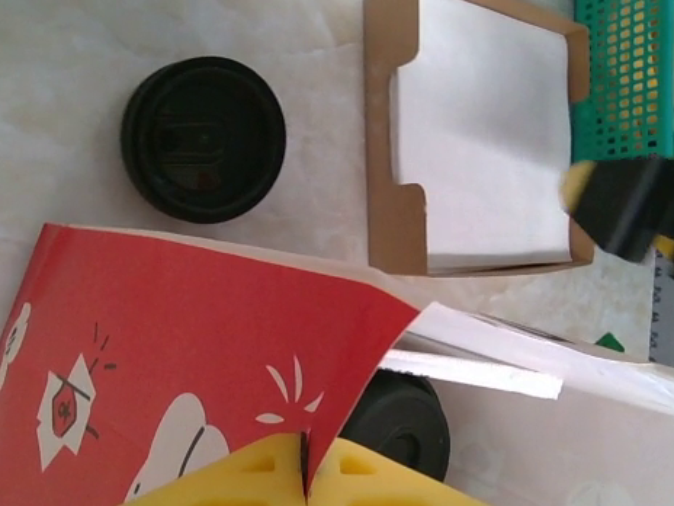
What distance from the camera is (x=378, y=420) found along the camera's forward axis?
25.0 centimetres

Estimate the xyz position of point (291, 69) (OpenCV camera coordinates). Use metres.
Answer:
(-0.031, -0.123, 0.383)

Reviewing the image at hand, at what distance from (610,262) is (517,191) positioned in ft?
0.763

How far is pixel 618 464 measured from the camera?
23.7cm

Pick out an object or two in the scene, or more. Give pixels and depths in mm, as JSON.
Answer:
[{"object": "takeout coffee", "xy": [205, 138], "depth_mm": 319}]

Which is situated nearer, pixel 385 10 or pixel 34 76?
pixel 34 76

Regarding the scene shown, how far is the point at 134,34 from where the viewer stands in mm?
318

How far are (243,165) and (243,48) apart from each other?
83 mm

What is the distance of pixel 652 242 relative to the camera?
0.336 metres

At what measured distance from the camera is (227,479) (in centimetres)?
7.5

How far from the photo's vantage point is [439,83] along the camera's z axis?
0.414 m

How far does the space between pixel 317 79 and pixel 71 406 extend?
289 mm

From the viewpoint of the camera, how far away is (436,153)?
418mm

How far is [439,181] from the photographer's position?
0.420m

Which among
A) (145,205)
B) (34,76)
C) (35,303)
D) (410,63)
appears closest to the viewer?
(35,303)

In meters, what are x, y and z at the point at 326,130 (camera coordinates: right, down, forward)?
(-0.008, -0.086, 0.401)

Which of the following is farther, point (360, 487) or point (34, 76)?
point (34, 76)

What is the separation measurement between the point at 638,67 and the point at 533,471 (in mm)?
409
